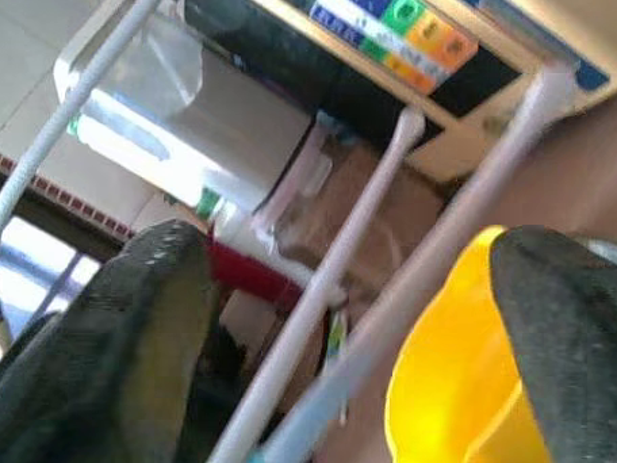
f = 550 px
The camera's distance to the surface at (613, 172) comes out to 0.304 metres.
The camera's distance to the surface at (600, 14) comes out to 0.286 metres.
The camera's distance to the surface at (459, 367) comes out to 0.287 metres.
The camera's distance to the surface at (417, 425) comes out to 0.271 metres.
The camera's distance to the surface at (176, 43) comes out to 0.479 metres.
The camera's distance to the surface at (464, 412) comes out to 0.277 metres.
